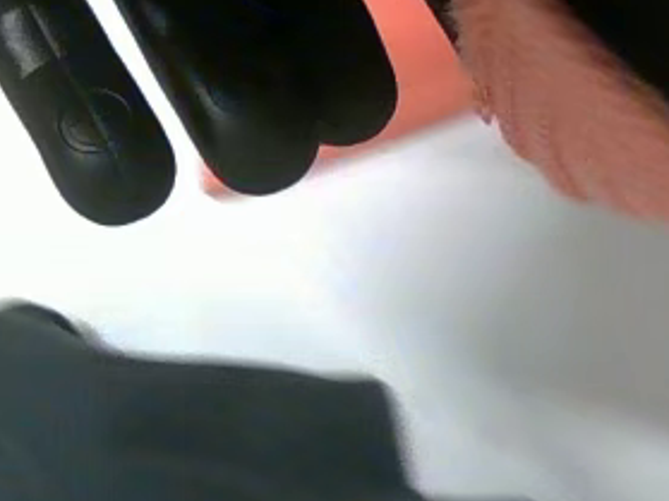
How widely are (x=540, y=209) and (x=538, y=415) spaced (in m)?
0.053

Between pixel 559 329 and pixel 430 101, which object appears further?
pixel 430 101

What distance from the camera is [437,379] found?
255 mm

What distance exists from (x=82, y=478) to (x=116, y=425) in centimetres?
1.5

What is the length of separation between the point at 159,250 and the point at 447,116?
14.0 cm

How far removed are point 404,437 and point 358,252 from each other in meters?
0.059

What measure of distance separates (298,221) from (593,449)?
0.128m

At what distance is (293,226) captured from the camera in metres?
0.310

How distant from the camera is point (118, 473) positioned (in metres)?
0.222

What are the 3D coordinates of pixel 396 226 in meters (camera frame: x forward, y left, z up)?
(0.278, -0.018, 0.007)

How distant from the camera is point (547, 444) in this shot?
22.7cm

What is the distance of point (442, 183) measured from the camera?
26.9 cm

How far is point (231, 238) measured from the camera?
33.3cm

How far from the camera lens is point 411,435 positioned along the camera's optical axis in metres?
0.258

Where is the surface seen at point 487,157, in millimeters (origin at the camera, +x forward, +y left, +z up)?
(260, -43, 26)

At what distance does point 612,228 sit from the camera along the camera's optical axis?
9.05 inches

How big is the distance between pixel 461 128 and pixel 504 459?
0.307 feet

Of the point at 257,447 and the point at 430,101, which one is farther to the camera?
the point at 430,101

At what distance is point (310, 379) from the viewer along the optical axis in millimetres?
260

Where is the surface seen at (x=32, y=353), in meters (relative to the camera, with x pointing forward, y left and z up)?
(0.255, 0.081, -0.027)
